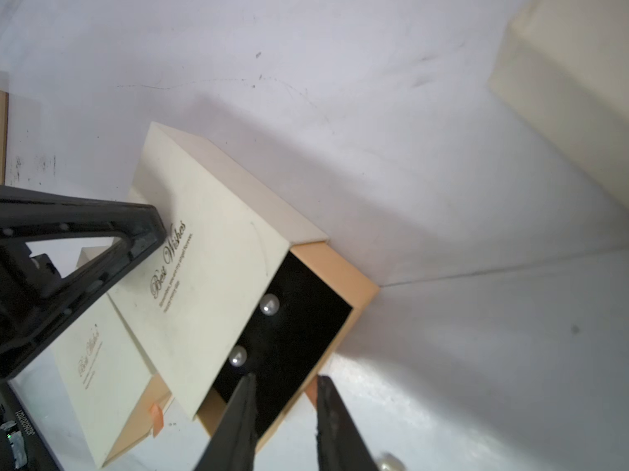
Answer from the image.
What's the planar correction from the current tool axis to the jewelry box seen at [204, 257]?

left by 3.4 cm; up by 3.0 cm

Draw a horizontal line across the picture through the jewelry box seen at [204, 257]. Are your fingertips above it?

no

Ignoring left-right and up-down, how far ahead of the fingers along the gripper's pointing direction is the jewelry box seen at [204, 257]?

~3.7 cm

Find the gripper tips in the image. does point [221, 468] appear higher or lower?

lower

